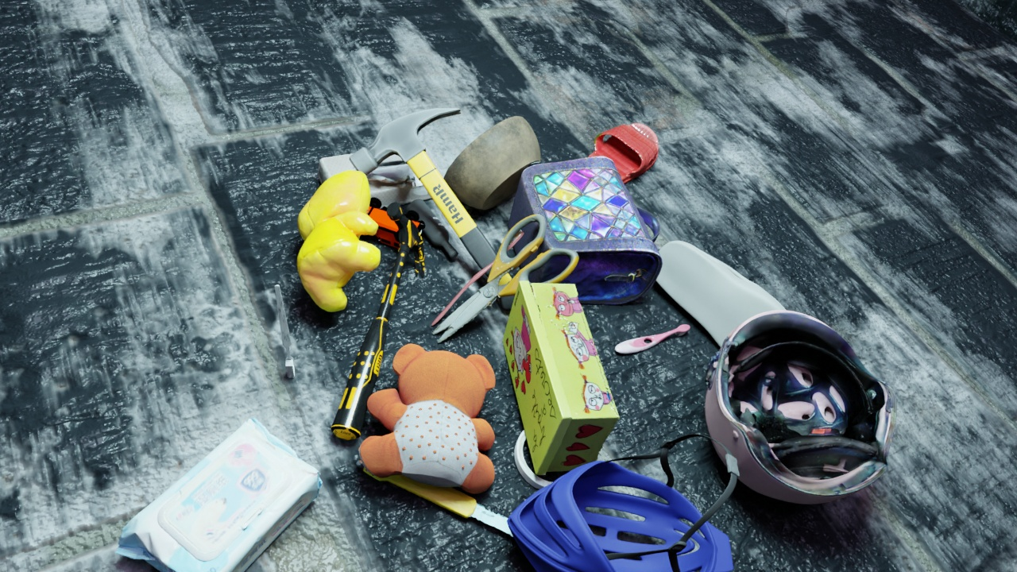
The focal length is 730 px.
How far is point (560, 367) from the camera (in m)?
0.871
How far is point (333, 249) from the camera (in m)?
0.926
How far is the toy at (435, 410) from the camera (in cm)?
86.6
